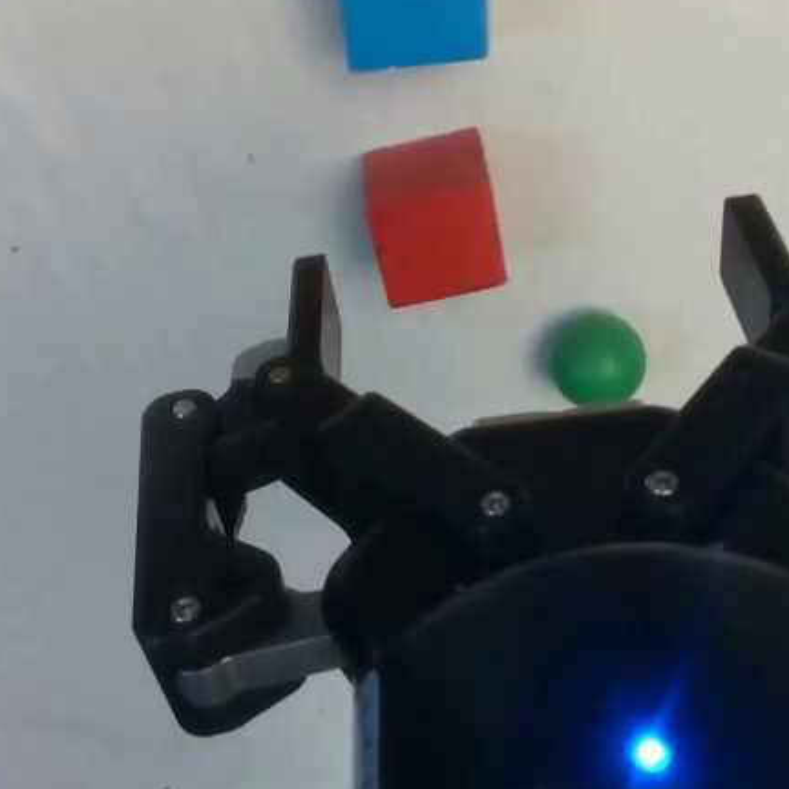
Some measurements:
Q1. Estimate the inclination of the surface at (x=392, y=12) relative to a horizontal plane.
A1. 1°.

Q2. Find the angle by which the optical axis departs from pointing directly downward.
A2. 37°.

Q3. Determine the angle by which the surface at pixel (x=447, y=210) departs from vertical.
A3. 90°.

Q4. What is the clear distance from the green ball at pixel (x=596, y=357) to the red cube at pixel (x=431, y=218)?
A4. 6 centimetres.

